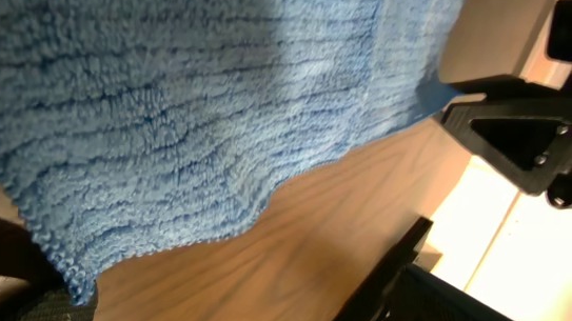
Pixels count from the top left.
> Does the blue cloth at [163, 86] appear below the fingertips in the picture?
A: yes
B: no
B
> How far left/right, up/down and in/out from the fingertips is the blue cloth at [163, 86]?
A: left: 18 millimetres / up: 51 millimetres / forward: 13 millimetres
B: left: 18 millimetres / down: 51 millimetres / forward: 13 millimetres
A
